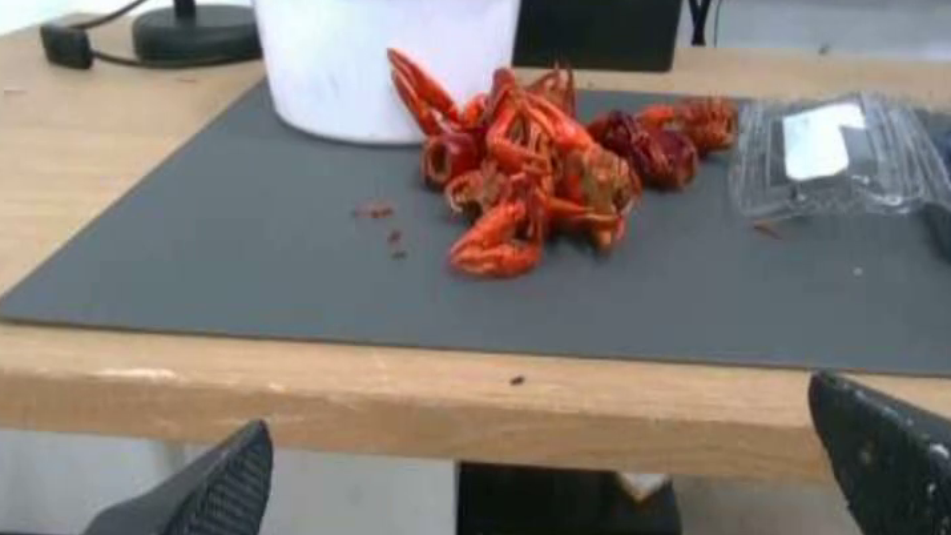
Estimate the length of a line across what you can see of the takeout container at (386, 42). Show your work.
True size: about 18.1 cm
Edge pixels: (261, 40), (512, 45)
Size in the image = sqrt((512 - 261)^2 + (45 - 40)^2) = 251 px
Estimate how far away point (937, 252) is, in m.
0.361
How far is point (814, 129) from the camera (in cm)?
42.4
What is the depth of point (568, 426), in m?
0.248
